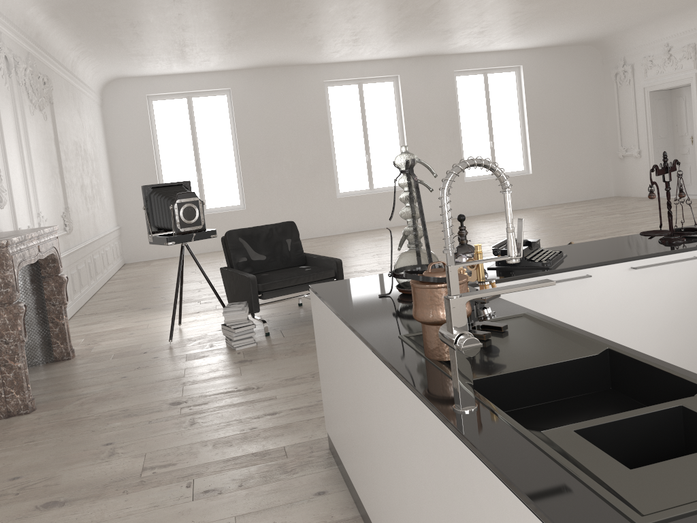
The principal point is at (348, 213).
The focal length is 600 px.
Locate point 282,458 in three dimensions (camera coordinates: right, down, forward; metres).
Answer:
(-0.34, 1.28, 3.15)

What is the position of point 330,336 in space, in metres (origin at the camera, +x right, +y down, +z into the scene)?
(-0.08, 0.55, 2.70)

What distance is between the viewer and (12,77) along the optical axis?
633 cm

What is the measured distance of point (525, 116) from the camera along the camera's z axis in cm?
1468

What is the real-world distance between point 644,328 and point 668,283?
0.25m

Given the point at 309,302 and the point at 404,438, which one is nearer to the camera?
the point at 404,438

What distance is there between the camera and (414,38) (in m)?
11.7

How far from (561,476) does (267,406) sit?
10.1 ft

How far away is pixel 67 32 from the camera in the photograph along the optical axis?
8.37 m

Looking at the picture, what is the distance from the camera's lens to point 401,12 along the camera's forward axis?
9557 mm

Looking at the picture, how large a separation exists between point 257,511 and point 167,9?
6.97 metres

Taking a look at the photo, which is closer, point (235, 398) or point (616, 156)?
point (235, 398)

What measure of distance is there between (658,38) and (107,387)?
13.2 meters

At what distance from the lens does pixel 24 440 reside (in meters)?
3.79

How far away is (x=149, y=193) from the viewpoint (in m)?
5.99

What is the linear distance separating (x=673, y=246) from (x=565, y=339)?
160 centimetres

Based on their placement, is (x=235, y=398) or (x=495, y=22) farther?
(x=495, y=22)

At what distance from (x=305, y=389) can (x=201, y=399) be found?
0.73m

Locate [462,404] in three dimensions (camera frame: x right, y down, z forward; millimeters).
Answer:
(262, 438, 1382)

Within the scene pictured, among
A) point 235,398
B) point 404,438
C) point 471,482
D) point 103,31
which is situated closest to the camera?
point 471,482

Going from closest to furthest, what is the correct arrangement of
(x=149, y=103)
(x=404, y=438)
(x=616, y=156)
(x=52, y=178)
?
(x=404, y=438) → (x=52, y=178) → (x=149, y=103) → (x=616, y=156)

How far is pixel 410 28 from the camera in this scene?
424 inches

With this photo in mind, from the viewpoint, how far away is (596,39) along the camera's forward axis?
14178mm
